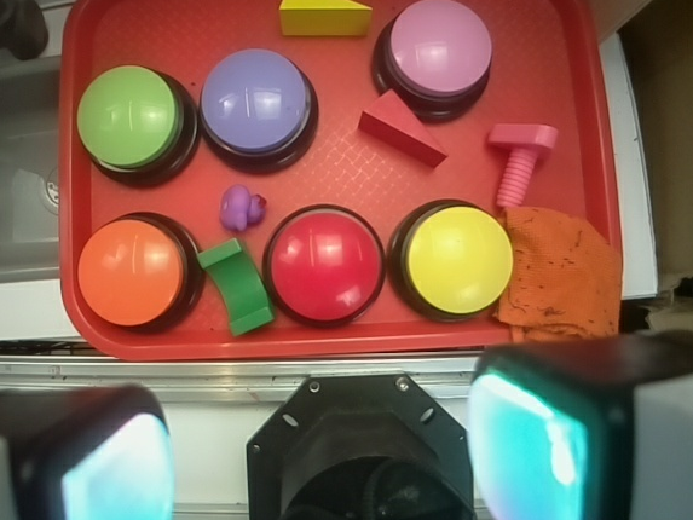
> Looking at this photo, what's the depth of the orange cloth seen at [561, 273] in mm? Use a full sentence.
The distance from the camera to the orange cloth seen at [561, 273] is 301 mm.
> Please tell me the depth of the red wedge seen at [400, 125] as seen from the camera. (Unit: mm) Use a full sentence.
The red wedge seen at [400, 125] sits 301 mm from the camera.
> Point to a pink button.
[440, 46]
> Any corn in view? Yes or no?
No
> Find the red tray. Give the pixel, then the depth in mm.
[319, 340], 299 mm
